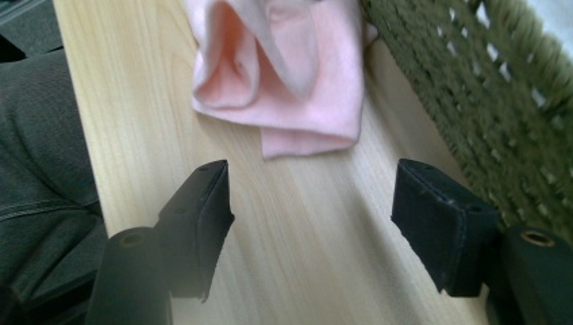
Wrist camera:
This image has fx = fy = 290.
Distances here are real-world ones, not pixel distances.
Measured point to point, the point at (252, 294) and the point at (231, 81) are 113 mm apart.
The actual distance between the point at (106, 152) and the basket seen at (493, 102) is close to 196 mm.
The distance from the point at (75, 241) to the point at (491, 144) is 340 mm.
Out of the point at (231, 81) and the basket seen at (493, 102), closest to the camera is the basket seen at (493, 102).
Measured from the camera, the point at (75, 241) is 282 mm away.
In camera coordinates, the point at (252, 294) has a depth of 147 mm.
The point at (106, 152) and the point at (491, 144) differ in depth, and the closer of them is the point at (491, 144).
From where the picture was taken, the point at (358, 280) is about 141 mm away.
